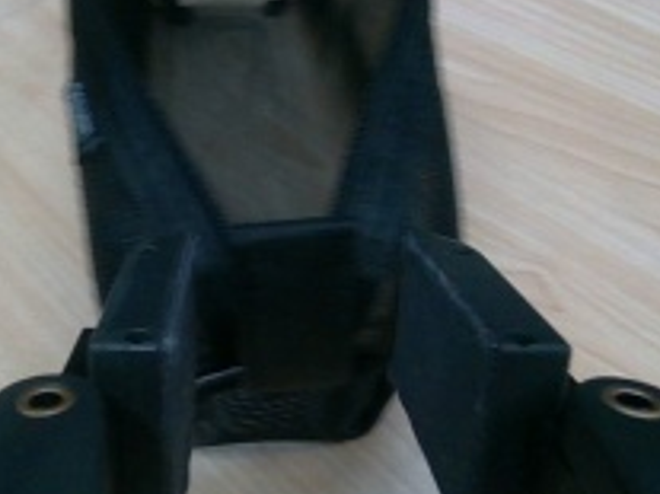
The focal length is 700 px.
How far is the pouch @ column 256, row 119 from where the picture was taken? Answer: 9.3 in from the camera.
From where this photo was taken, how far away is the surface at column 514, row 361? Answer: Roughly 3.0 in.
Of the surface at column 591, row 422 and the surface at column 645, row 17, which is a longer way from the camera? Answer: The surface at column 645, row 17, it's more distant.
What depth does the camera see the surface at column 495, row 247 at? Answer: The depth is 8.6 in.
What is the true 3D distance from the surface at column 495, row 247 to the pouch @ column 256, row 119? Answer: That's roughly 3.5 in.
What's the depth to the surface at column 84, row 256? Answer: Estimated at 7.7 in.
How much is the distance from the surface at column 591, row 422 to the surface at column 578, row 282? Answer: Somewhere around 5.9 in.
Estimate how far from the lens the surface at column 310, row 202 is. Answer: The depth is 8.5 in.
